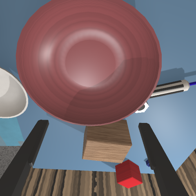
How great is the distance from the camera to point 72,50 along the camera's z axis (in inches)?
7.91

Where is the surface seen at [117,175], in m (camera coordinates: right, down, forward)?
(0.048, 0.198, 0.370)

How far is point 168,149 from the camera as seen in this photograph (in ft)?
1.153

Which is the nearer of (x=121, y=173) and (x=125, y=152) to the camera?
(x=125, y=152)

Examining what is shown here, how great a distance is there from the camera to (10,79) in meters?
0.227

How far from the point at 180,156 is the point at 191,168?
330 millimetres

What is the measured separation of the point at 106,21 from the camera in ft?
0.561

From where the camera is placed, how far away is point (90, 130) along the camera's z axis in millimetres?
249

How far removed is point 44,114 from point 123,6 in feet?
0.735

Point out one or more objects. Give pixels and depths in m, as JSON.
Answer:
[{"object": "cube", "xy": [128, 174], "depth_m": 0.349}, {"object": "block", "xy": [107, 142], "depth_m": 0.237}, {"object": "screwdriver", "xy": [177, 87], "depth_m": 0.223}, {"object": "bowl", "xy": [88, 60], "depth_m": 0.210}]

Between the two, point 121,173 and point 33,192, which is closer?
point 121,173

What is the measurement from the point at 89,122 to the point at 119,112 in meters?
0.052

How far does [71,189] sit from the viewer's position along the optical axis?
0.545 meters

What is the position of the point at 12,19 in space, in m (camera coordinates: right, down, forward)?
(-0.107, -0.098, 0.181)

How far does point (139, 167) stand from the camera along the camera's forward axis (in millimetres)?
400

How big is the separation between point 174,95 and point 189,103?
3.9 centimetres

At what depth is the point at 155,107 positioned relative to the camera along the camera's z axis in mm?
271
